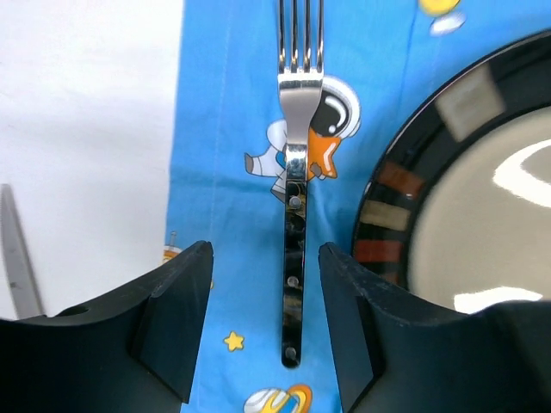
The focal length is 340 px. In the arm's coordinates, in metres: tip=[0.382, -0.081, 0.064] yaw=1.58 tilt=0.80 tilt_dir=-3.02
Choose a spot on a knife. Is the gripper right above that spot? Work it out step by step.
Knife: pixel (26, 297)
Where the gripper would land: (278, 231)
Offset right in the picture ≈ -0.174 m
Offset up in the picture ≈ -0.048 m
Picture right, in the arm's axes = (cos(yaw), sin(yaw)) = (cos(1.58), sin(1.58)) = (-0.009, 1.000)
Picture up, in the arm's axes = (-sin(yaw), cos(yaw)) = (-1.000, -0.009)
Move = offset right * picture right + offset up * picture up = -0.174 * (-0.009, 1.000) + (-0.048) * (-1.000, -0.009) = (0.050, -0.174) m
Target = tip + move = (0.382, -0.081) + (0.050, -0.174) = (0.432, -0.255) m
Distance to move = sqrt(0.050^2 + (-0.174)^2) = 0.181 m
Lined up (within 0.02 m)? 0.181 >= 0.02, so no
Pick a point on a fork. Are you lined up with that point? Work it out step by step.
Fork: pixel (299, 82)
Where the gripper would land: (278, 231)
Offset right in the picture ≈ 0.013 m
Offset up in the picture ≈ 0.082 m
Picture right, in the arm's axes = (cos(yaw), sin(yaw)) = (cos(1.58), sin(1.58)) = (-0.009, 1.000)
Picture up, in the arm's axes = (-sin(yaw), cos(yaw)) = (-1.000, -0.009)
Move = offset right * picture right + offset up * picture up = 0.013 * (-0.009, 1.000) + 0.082 * (-1.000, -0.009) = (-0.082, 0.012) m
Target = tip + move = (0.382, -0.081) + (-0.082, 0.012) = (0.300, -0.069) m
Distance to move = sqrt((-0.082)^2 + 0.012^2) = 0.083 m
Lined up (within 0.02 m)? 0.083 >= 0.02, so no
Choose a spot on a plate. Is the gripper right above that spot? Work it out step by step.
Plate: pixel (452, 225)
Where the gripper would land: (278, 231)
Offset right in the picture ≈ 0.093 m
Offset up in the picture ≈ 0.005 m
Picture right, in the arm's axes = (cos(yaw), sin(yaw)) = (cos(1.58), sin(1.58)) = (-0.009, 1.000)
Picture up, in the arm's axes = (-sin(yaw), cos(yaw)) = (-1.000, -0.009)
Move = offset right * picture right + offset up * picture up = 0.093 * (-0.009, 1.000) + 0.005 * (-1.000, -0.009) = (-0.006, 0.093) m
Target = tip + move = (0.382, -0.081) + (-0.006, 0.093) = (0.376, 0.012) m
Distance to move = sqrt((-0.006)^2 + 0.093^2) = 0.093 m
Lined up (within 0.02 m)? 0.093 >= 0.02, so no
